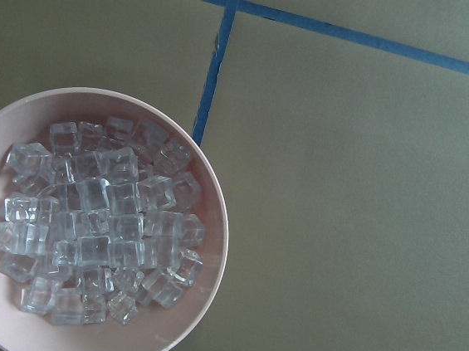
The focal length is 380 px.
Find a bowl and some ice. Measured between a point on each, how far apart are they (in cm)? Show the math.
Bowl: pixel (109, 348), depth ≈ 30.4 cm
Ice: pixel (156, 192), depth ≈ 30.1 cm
Offset across the image ≈ 12.8 cm
Depth offset = 30.4 − 30.1 = 0.3 cm
Straight-line distance = √(offset across the image² + depth offset²) = √(12.8² + 0.3²) = 12.8 cm
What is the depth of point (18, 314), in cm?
30.5
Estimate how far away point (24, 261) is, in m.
0.307
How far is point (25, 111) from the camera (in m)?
0.268
